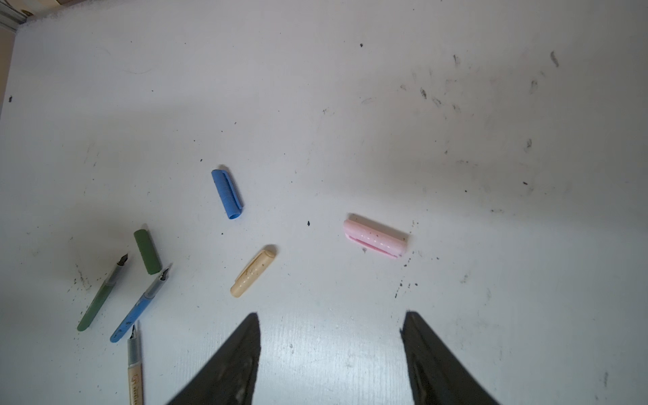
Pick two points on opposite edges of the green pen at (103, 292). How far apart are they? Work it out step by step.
Real size: about 12.1 cm
Opposite edges: (79, 331), (127, 254)
Size in pixels = sqrt((127 - 79)^2 + (331 - 254)^2) = 91 px
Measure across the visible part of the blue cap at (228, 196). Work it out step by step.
Real size: about 5.8 cm
Opposite edges: (218, 169), (237, 217)
Size in pixels = sqrt((237 - 218)^2 + (217 - 169)^2) = 52 px
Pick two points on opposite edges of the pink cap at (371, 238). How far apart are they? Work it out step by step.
Real size: about 5.6 cm
Opposite edges: (343, 228), (404, 251)
Size in pixels = sqrt((404 - 343)^2 + (251 - 228)^2) = 65 px
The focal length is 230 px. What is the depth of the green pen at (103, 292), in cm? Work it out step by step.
Distance = focal length * real size / size in pixels = 230 * 12.1 / 91 = 30.6 cm
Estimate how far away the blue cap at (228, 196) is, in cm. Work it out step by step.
Distance = focal length * real size / size in pixels = 230 * 5.8 / 52 = 25.7 cm
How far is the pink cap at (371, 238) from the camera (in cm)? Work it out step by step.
Distance = focal length * real size / size in pixels = 230 * 5.6 / 65 = 19.8 cm
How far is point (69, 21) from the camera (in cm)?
40.6
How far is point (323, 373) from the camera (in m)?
0.21
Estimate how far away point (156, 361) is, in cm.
27.0
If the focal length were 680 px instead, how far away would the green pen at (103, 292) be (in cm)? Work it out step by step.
Distance = focal length * real size / size in pixels = 680 * 12.1 / 91 = 90.4 cm
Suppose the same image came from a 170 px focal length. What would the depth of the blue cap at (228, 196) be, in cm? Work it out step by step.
Distance = focal length * real size / size in pixels = 170 * 5.8 / 52 = 19.0 cm
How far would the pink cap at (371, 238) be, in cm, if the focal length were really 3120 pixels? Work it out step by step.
Distance = focal length * real size / size in pixels = 3120 * 5.6 / 65 = 268.8 cm
